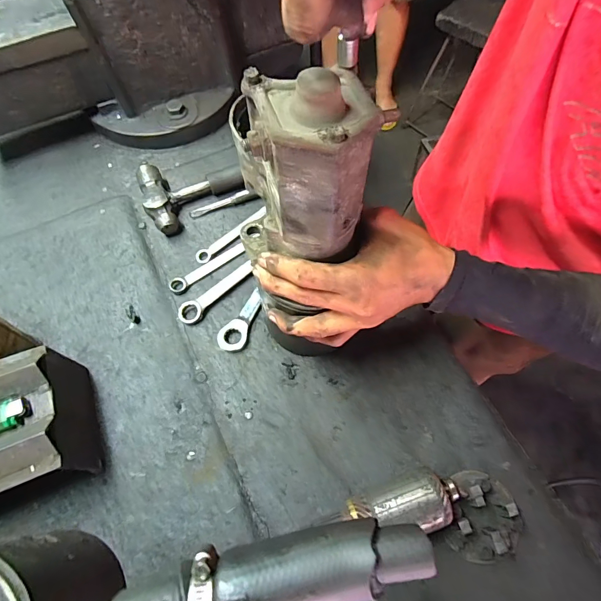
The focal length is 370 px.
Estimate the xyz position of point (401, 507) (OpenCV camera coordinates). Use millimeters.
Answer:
(90, 184, 321)

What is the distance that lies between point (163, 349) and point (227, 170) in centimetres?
26.1

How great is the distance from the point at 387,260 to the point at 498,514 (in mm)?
280

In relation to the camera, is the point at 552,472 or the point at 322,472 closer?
the point at 322,472

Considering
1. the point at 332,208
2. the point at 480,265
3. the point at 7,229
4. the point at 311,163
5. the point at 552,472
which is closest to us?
the point at 311,163

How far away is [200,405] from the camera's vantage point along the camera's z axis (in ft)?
1.356

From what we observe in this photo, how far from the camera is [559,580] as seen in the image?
0.339 meters

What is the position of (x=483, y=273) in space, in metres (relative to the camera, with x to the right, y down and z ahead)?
(0.153, -0.022, 0.302)

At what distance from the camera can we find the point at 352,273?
0.935 ft

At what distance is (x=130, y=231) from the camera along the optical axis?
0.524 meters

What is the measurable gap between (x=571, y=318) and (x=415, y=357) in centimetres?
17.1

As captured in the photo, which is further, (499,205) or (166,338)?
(166,338)

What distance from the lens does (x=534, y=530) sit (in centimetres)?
35.3

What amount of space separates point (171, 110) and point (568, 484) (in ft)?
4.523

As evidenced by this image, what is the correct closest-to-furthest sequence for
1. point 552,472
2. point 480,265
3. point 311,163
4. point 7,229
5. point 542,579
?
1. point 311,163
2. point 480,265
3. point 542,579
4. point 7,229
5. point 552,472

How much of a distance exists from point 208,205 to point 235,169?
0.063m

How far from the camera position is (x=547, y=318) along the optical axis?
11.58 inches

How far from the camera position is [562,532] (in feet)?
1.166

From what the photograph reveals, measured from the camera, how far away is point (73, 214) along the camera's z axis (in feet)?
1.787

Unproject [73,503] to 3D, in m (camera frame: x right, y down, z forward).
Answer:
(-0.223, 0.200, 0.374)

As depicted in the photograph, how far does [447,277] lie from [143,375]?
0.341m

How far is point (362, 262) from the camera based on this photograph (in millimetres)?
292
